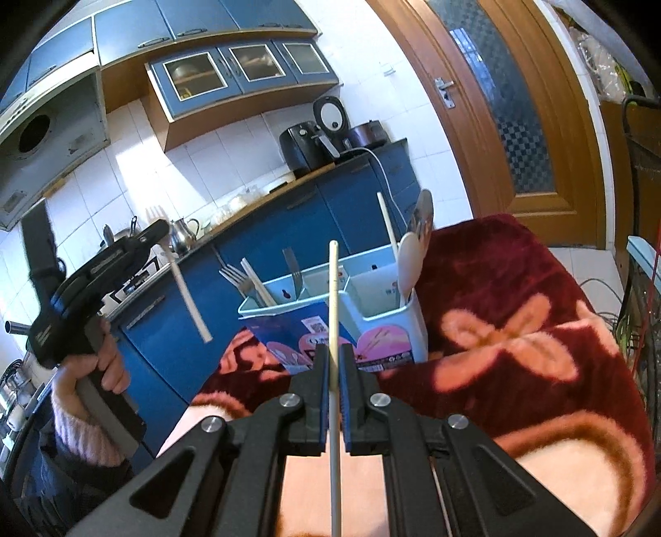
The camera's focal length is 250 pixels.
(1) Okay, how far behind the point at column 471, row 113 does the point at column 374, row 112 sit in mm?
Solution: 362
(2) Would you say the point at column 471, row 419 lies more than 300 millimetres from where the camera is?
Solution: no
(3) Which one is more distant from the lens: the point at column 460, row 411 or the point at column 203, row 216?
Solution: point at column 203, row 216
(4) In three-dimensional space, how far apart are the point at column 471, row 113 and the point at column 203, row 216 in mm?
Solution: 1465
